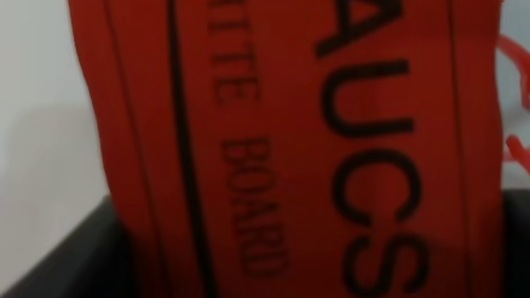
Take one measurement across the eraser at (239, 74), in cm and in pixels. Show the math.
Physical span ≈ 5.5 cm
Edge pixels: (85, 81), (494, 63)
Apparent span = √((494 - 85)² + (81 - 63)²) = 409 px
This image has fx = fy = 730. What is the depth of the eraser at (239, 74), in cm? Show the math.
Depth = focal length × physical span / apparent span = 730 × 5.5 / 409 = 9.8 cm
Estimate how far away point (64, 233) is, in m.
0.20
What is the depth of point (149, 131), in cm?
10.1
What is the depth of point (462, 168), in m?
0.10
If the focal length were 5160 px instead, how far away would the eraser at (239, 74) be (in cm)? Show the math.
Depth = focal length × physical span / apparent span = 5160 × 5.5 / 409 = 69.4 cm
